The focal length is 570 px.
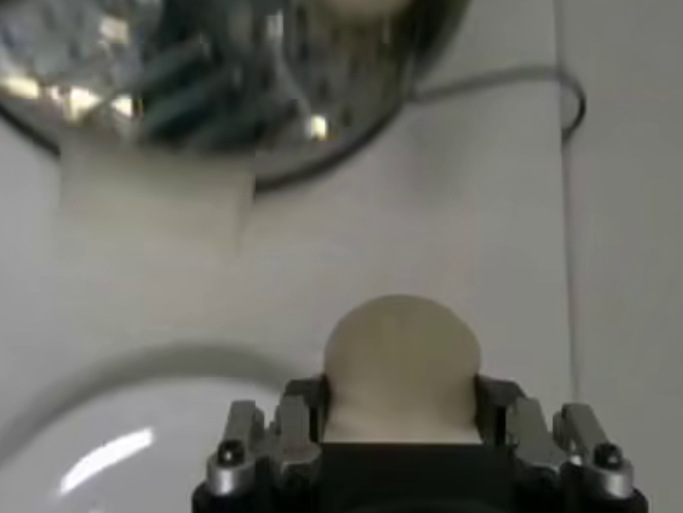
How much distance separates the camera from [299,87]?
0.341 metres

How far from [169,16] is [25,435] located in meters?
0.298

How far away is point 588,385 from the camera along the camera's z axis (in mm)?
513

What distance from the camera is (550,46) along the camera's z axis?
56.4cm

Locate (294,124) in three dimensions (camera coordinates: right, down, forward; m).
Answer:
(-0.027, -0.078, 0.337)

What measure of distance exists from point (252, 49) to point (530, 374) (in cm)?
35.8

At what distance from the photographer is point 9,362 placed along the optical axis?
1.349 feet

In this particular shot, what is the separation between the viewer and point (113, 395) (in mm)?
413

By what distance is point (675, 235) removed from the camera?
1.841 feet

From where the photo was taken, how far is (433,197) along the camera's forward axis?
1.663 feet

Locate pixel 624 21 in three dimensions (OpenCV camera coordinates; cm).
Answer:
(30.2, -24.9, 58.5)

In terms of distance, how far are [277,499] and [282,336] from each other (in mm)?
320

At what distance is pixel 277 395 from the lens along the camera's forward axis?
43.4 centimetres

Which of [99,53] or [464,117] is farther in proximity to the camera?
[464,117]

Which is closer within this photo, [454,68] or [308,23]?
[308,23]

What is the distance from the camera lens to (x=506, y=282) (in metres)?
0.511

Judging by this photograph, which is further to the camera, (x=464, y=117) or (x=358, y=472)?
(x=464, y=117)

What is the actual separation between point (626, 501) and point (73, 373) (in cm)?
38.7

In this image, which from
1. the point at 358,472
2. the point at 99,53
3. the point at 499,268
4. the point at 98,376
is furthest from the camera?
the point at 499,268

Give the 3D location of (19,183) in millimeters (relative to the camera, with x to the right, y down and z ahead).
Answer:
(-236, -54, 430)

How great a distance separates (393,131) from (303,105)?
0.184 meters

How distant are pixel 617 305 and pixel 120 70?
1.534ft

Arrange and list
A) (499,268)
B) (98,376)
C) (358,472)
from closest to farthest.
(358,472) < (98,376) < (499,268)
